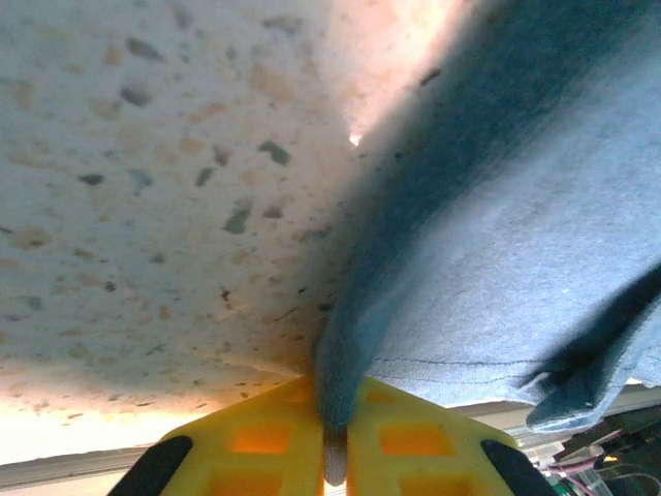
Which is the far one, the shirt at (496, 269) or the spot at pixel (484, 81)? shirt at (496, 269)
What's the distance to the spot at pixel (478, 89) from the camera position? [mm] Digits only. 47
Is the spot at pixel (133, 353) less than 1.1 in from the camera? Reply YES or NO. NO
